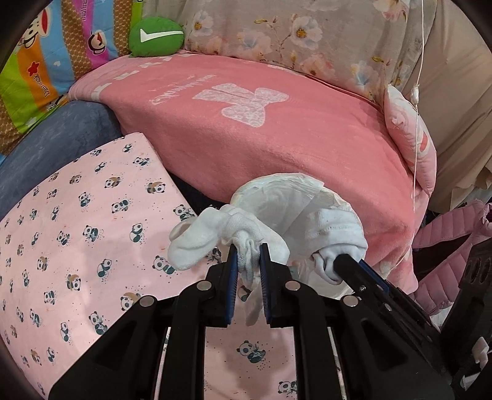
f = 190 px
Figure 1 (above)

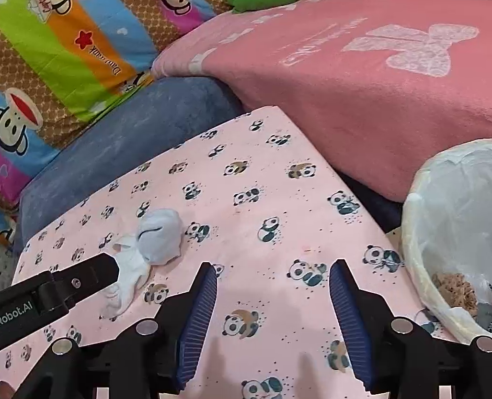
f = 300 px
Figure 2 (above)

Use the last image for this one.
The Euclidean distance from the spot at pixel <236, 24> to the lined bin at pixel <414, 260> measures 1.00 m.
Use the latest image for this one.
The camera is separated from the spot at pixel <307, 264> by 0.27 m.
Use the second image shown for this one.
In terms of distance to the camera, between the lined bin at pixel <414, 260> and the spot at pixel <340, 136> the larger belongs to the spot at pixel <340, 136>.
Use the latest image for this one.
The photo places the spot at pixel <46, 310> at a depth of 0.10 m.
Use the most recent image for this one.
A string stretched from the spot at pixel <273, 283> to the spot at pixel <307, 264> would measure 0.04 m.
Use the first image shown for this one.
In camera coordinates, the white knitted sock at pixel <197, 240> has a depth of 0.11 m.
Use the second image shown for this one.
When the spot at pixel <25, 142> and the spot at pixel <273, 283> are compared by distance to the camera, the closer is the spot at pixel <273, 283>.
